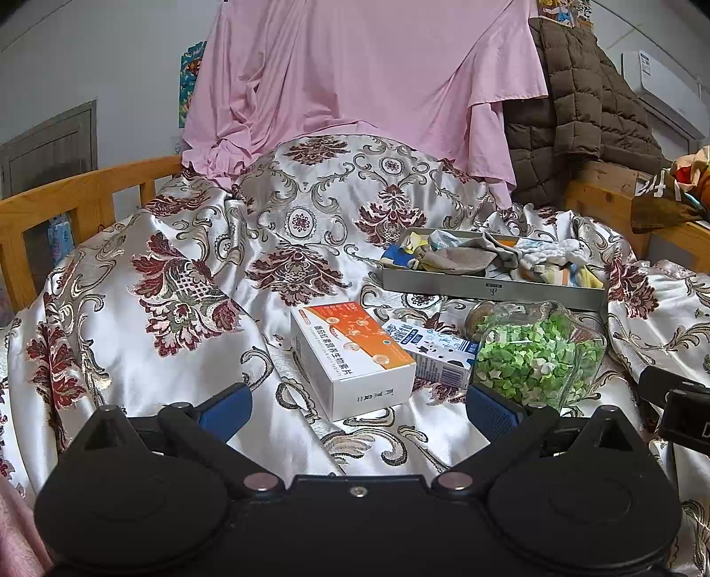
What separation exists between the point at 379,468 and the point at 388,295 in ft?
1.088

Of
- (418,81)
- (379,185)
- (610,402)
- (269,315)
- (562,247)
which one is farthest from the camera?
(418,81)

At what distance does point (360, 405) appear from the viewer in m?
0.267

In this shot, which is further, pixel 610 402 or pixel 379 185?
pixel 379 185

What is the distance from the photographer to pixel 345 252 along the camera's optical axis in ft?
2.118

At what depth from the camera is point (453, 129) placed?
3.324 feet

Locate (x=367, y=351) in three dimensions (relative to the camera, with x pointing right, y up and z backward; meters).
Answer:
(0.007, -0.039, -0.290)

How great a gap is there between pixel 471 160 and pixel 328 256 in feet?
1.894

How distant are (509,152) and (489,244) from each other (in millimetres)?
562

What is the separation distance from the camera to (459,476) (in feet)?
0.207

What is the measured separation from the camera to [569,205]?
0.772 metres

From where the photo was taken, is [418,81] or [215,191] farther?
[418,81]

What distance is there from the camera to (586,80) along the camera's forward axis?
1.914 ft

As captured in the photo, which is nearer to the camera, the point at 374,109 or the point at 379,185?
the point at 379,185

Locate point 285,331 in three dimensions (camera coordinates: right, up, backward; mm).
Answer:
(-84, -29, -375)

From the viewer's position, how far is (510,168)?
830 millimetres

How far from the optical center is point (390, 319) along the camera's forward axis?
0.393 m

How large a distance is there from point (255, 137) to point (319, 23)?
520mm

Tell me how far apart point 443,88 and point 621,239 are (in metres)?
0.875

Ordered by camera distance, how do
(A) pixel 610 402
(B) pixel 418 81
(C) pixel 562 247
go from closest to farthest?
(A) pixel 610 402 → (C) pixel 562 247 → (B) pixel 418 81

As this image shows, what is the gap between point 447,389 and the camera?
305 mm

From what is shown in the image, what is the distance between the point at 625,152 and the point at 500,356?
33.32 inches

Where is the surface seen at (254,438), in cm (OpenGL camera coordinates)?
(-7.2, -9.2, -20.9)
